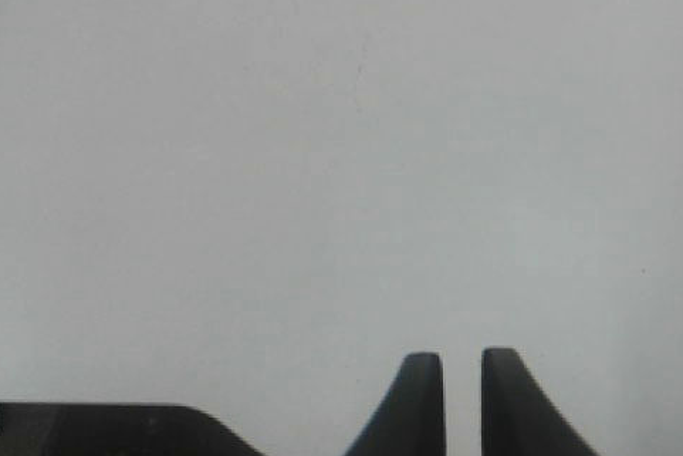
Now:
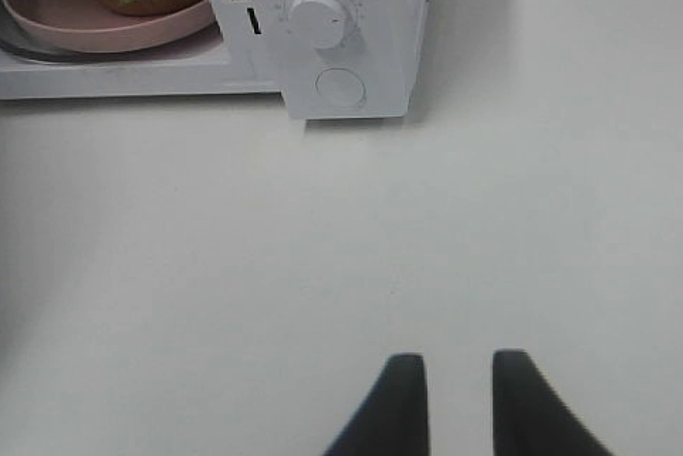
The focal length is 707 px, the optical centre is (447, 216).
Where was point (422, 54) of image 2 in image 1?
out of view
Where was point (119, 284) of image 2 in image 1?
[19, 69]
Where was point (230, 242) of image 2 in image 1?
[146, 6]
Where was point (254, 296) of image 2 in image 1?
[187, 80]
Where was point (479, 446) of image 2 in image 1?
[470, 259]
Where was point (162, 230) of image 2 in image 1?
out of view
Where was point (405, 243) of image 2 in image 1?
[368, 1]
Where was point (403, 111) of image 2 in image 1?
out of view
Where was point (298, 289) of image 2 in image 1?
[241, 69]
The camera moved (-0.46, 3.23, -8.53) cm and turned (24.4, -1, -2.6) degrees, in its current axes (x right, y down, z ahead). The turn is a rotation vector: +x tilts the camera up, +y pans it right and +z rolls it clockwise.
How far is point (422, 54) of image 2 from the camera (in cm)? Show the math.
In image 1: out of view, so can't triangulate
Estimated depth ≈ 62.2 cm
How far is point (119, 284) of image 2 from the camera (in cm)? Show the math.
In image 1: (19, 69)
Lens distortion: small
With the camera's turn undone = (19, 69) rotated by (-24.4, 1, 2.6) degrees = (37, 356)
Disparity in x = 37 - 119 = -82 px
Pixels from centre = 37 - 447 = -410 px
Depth = (focal length × move right - pixels from centre × move ahead) / disparity = (707 × (-0.46) - (-410) × (-8.53)) / (-82) = (-325.22 - 3497.3) / (-82) = -3822.52 / (-82) = 46.6 cm
